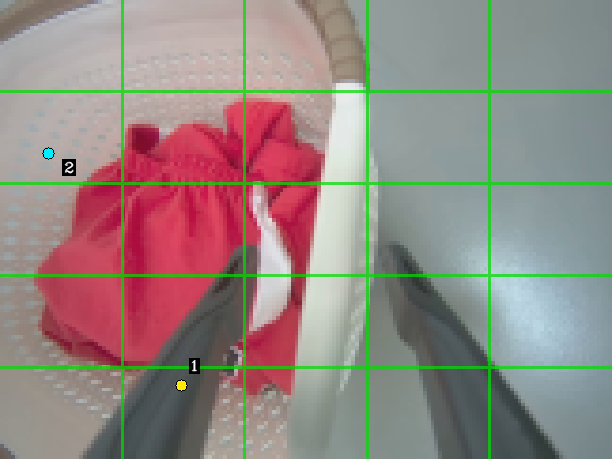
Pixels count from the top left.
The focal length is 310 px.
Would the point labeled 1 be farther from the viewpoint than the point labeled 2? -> no
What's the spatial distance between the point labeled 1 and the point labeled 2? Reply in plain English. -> Between the point labeled 1 and the point labeled 2, the distance is 26.6 cm.
